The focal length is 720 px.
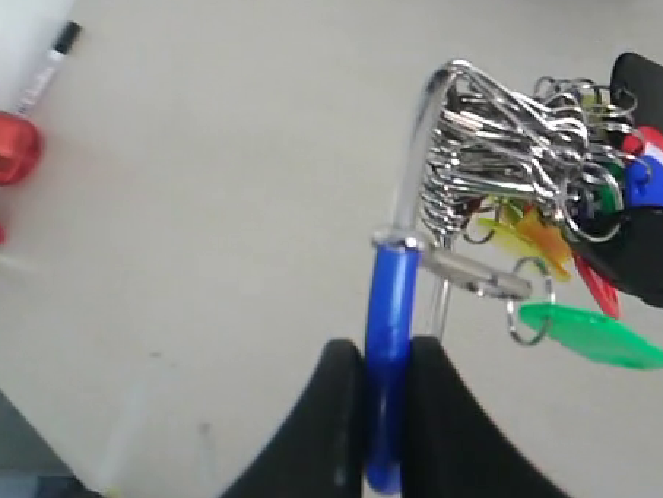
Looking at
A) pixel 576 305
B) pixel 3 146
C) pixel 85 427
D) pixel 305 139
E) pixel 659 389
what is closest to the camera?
pixel 659 389

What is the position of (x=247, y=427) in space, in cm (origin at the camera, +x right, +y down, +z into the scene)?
(-5.0, 10.8, 45.2)

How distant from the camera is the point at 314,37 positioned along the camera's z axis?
0.528m

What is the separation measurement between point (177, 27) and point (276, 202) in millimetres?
267

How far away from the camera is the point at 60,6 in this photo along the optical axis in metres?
0.829

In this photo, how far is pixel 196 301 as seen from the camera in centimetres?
52.3

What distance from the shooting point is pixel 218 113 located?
0.580m

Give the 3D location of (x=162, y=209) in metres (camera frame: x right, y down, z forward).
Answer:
(-0.135, -0.032, 0.589)

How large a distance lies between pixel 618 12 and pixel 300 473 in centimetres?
35.4

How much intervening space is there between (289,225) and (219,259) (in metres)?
0.068

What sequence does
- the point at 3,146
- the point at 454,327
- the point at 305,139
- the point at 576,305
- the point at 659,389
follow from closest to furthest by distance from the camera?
the point at 659,389 → the point at 576,305 → the point at 454,327 → the point at 305,139 → the point at 3,146

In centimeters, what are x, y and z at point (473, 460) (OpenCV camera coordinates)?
(1.6, 2.3, 8.0)

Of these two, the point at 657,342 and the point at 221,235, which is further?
the point at 221,235

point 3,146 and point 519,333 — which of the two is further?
point 3,146

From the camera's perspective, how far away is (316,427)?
0.090 m

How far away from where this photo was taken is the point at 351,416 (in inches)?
3.64

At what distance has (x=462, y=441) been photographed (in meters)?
0.085

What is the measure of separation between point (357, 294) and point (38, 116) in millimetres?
533

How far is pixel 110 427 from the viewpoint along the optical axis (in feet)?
1.780

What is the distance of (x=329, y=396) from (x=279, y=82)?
18.42 inches

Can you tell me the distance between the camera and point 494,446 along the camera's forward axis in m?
0.084

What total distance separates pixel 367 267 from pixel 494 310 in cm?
9.2

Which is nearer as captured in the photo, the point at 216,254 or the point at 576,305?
the point at 576,305
